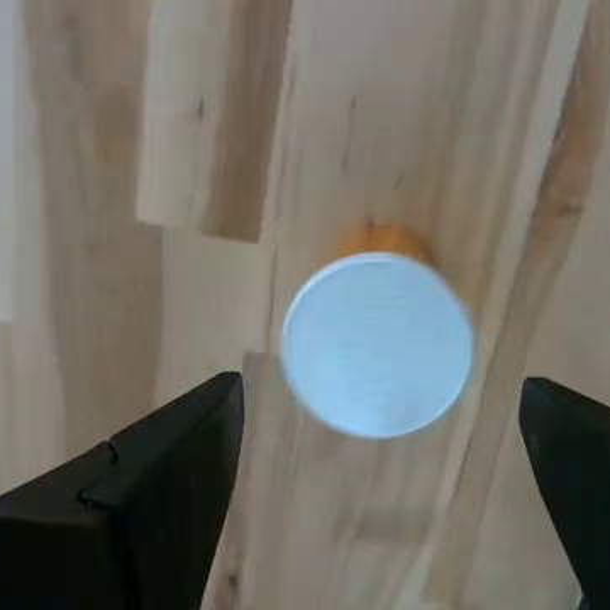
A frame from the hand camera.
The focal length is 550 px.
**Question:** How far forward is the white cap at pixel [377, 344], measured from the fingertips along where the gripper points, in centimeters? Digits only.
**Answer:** 2

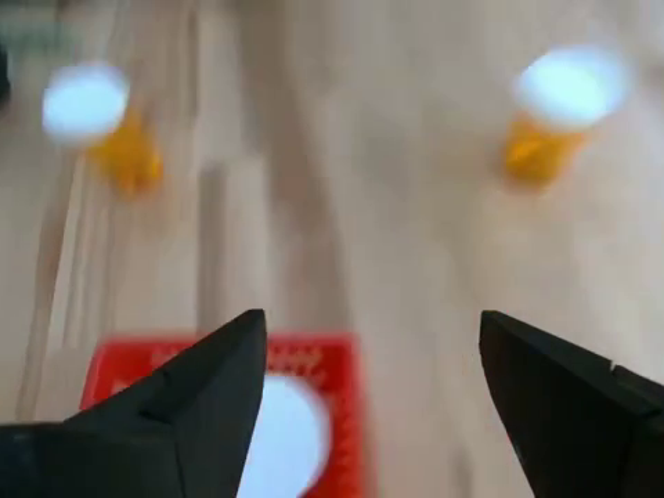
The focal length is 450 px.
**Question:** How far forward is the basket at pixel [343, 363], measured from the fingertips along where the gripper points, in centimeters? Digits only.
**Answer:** 6

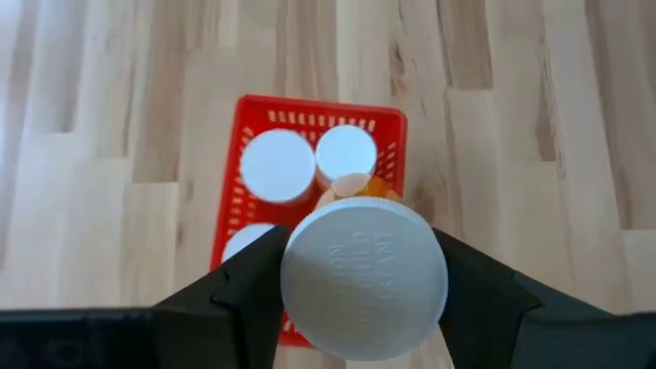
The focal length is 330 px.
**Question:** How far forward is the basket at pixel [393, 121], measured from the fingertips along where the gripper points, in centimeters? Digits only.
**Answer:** 13

